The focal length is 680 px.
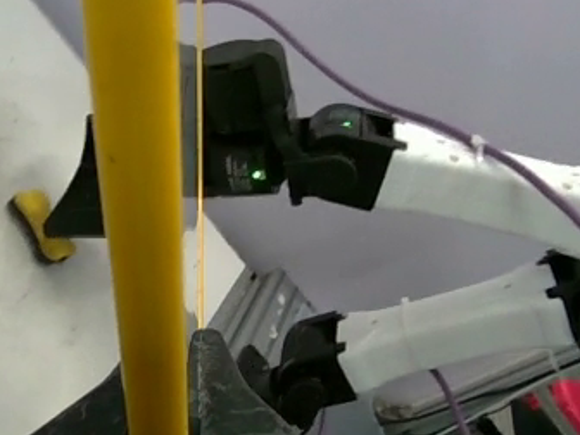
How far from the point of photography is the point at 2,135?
2.121ft

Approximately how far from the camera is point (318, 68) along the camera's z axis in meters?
0.776

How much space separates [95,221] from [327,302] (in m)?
0.483

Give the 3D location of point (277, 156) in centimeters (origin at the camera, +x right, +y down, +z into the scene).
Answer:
(-1.1, -4.7, 53.3)

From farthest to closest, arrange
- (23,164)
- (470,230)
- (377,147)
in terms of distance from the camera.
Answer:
(470,230) → (23,164) → (377,147)

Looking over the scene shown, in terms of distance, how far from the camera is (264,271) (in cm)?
96.5

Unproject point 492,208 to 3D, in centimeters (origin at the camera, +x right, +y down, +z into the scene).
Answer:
(15.1, -0.6, 53.4)

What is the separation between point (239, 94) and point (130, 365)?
453 millimetres

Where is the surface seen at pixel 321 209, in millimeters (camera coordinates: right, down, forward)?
(41, -9, 922)

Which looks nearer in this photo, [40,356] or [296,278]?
[40,356]

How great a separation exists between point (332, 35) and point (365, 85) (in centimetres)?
7.1

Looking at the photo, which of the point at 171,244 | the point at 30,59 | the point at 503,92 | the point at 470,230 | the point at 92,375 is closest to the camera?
the point at 171,244

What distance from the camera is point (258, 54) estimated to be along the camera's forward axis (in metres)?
0.500

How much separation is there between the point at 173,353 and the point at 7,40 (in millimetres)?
768

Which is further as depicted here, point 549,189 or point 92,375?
point 92,375

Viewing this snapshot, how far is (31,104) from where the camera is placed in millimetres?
714

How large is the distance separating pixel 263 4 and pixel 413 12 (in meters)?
0.174

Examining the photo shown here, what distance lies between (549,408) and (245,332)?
109.0cm

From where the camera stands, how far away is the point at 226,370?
0.113 m

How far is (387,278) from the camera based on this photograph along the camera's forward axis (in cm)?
94.3

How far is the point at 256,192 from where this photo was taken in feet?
1.781

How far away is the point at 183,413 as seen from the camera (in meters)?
0.075
